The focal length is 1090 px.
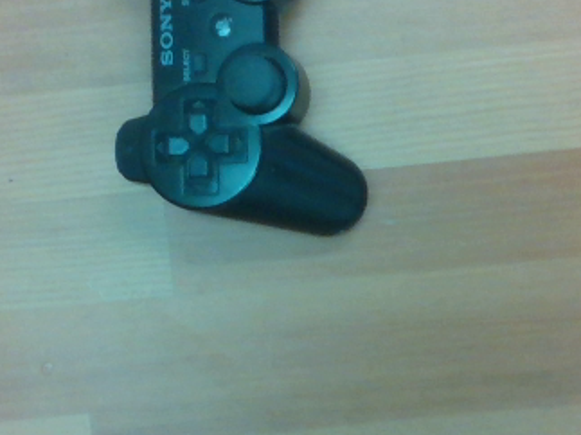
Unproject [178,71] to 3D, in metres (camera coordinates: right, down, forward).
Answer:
(-0.041, -0.054, 0.404)

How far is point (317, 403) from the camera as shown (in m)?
0.436

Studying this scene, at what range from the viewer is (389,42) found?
442mm

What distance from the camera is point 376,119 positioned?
44.1cm

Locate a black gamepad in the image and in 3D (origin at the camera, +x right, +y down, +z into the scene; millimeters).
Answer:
(225, 45), at (-24, -63, 401)

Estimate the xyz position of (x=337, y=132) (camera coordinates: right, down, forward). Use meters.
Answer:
(0.019, -0.035, 0.441)

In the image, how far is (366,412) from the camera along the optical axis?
17.16 inches

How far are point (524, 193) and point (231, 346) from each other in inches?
5.22

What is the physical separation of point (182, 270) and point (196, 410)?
5.7cm

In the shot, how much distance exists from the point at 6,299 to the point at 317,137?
0.142 meters

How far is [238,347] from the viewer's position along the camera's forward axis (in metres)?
0.437

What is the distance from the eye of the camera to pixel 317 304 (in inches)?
17.25

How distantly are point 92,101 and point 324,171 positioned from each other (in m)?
0.102

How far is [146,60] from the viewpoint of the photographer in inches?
17.40

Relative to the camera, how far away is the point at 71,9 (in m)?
0.443
